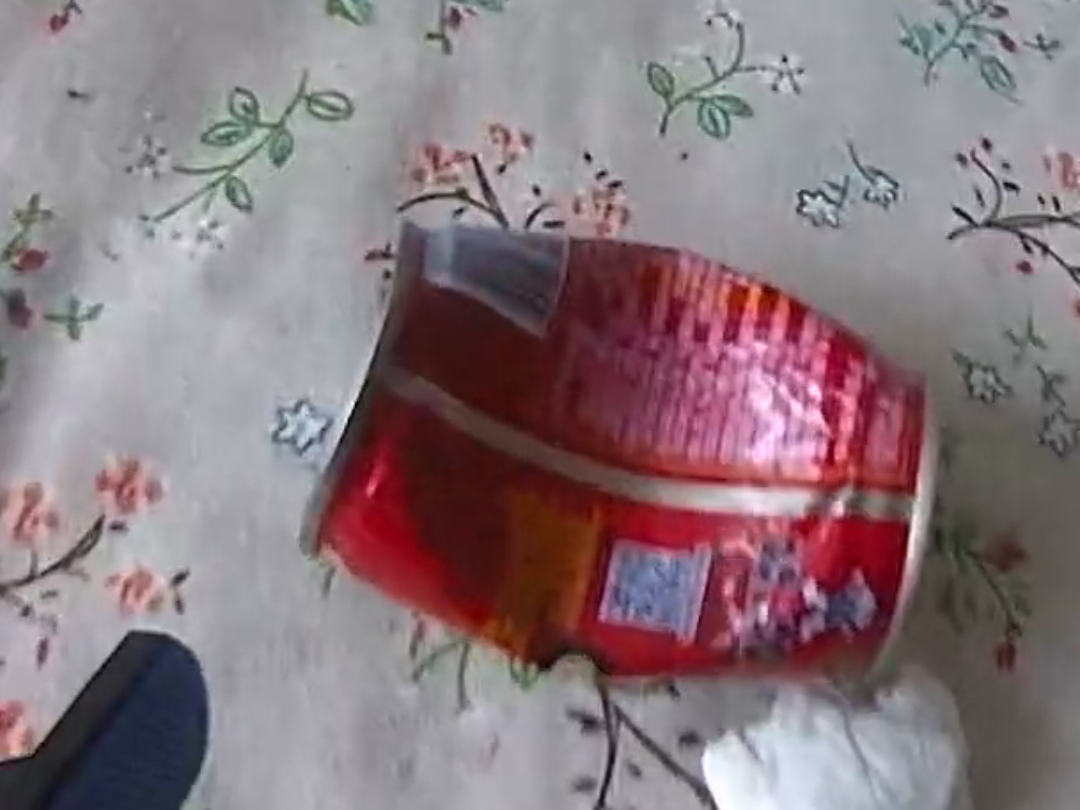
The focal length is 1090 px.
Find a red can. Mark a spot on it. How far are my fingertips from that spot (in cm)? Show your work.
Where the fingertips would meet: pixel (654, 623), depth ≈ 13.1 cm
Red can: pixel (623, 452), depth ≈ 15.1 cm
Ahead = object depth − fingertip depth = 15.1 − 13.1 = 2.0 cm
Right of the fingertips ≈ -0.4 cm
Down from the fingertips ≈ -1.9 cm
Straight-line distance = √(ahead² + right² + down²) = √(2.0² + (-0.4)² + (-1.9)²) = 2.8 cm
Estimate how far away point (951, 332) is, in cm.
20.4
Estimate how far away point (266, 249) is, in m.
0.181
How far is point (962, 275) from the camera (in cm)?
21.0
